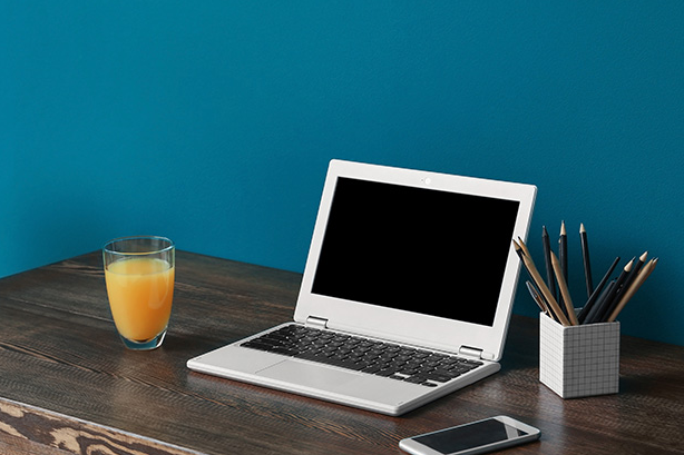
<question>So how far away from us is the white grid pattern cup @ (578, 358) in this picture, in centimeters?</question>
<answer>~165.0 centimeters</answer>
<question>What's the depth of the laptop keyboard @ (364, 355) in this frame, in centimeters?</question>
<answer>~175.3 centimeters</answer>
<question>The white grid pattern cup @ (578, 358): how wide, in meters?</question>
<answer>~0.077 meters</answer>
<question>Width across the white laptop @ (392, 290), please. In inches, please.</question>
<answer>~10.1 inches</answer>
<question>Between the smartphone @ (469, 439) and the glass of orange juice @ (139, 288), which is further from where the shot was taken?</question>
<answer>The glass of orange juice</answer>
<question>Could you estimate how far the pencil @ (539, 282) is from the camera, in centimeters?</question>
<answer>~166.2 centimeters</answer>
